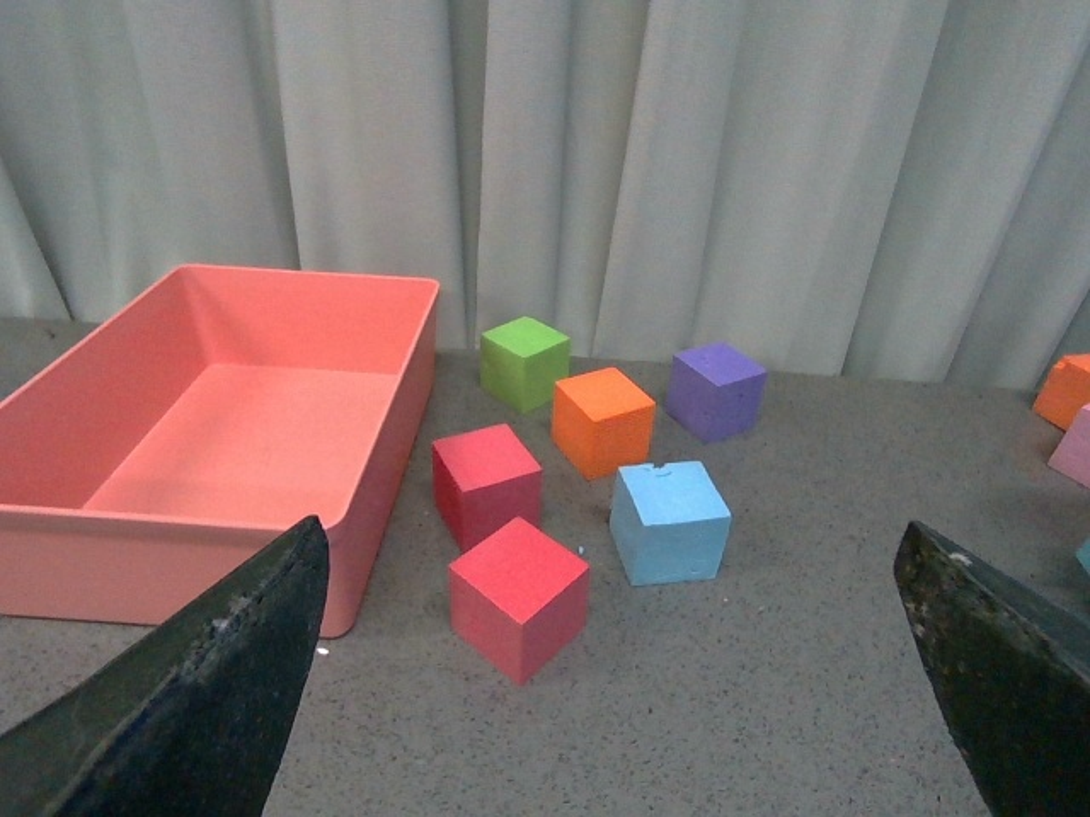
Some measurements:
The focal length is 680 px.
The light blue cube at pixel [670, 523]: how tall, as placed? 60 mm
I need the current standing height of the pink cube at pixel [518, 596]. 60 mm
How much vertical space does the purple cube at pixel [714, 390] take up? 64 mm
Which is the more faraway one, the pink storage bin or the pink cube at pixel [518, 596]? the pink storage bin
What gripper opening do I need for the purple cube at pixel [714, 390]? 81 mm
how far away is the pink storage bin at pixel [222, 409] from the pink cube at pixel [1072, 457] 758 mm
